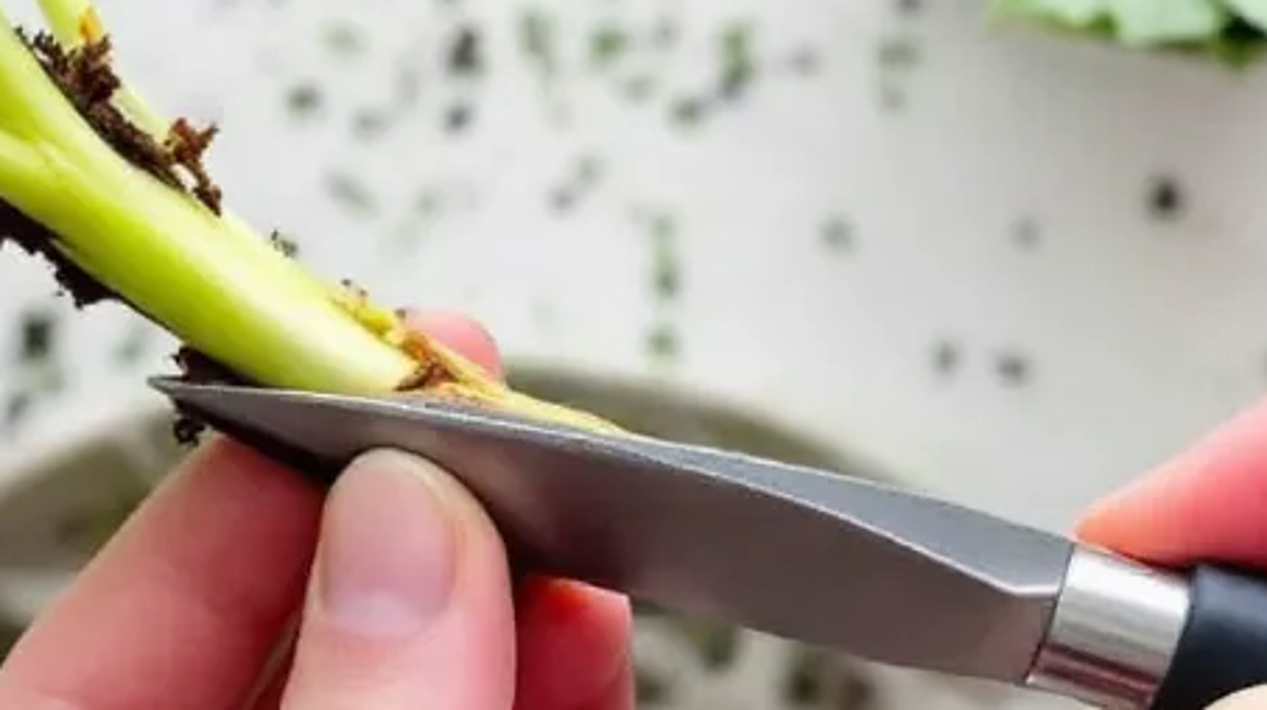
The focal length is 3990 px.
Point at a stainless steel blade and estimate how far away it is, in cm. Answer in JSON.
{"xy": [700, 524], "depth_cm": 39.2}
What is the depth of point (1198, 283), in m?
0.540
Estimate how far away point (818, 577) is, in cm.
39.2
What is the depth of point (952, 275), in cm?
53.9
